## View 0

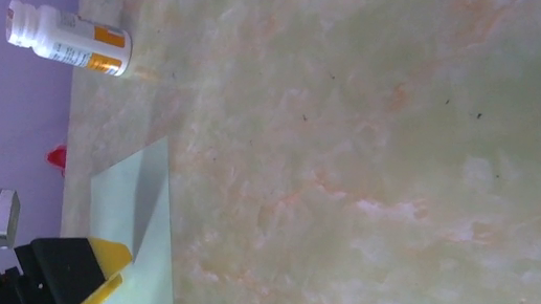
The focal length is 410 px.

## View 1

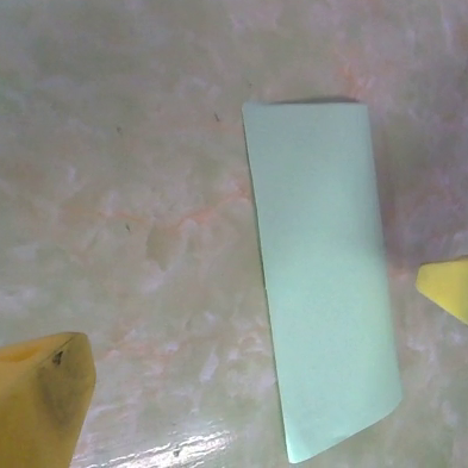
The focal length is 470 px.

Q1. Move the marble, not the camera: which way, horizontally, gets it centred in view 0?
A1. Left.

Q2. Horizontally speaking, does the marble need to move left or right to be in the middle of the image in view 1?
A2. Right.

